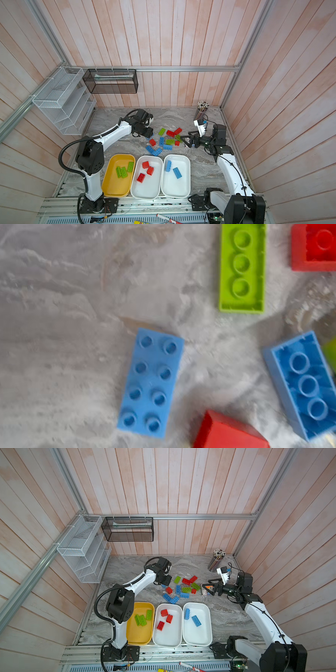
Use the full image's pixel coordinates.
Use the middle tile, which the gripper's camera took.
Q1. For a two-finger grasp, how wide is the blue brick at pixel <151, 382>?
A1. Approx. 3.2 cm.

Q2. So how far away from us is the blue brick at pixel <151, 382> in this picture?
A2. Approx. 16.7 cm.

